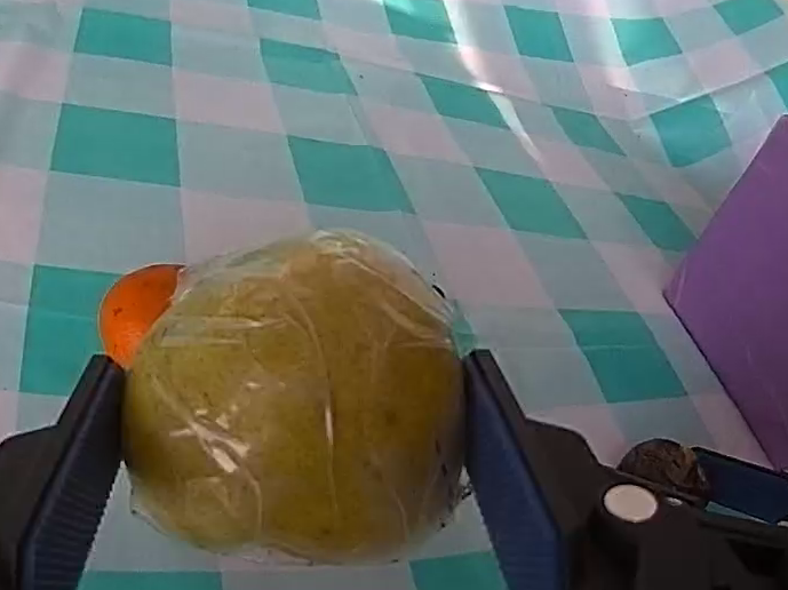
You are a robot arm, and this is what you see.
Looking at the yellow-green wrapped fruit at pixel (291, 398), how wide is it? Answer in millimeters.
Just about 54 millimetres.
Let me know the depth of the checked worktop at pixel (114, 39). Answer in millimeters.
400 millimetres from the camera.
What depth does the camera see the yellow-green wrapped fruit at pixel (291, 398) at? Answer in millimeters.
99 millimetres, roughly.
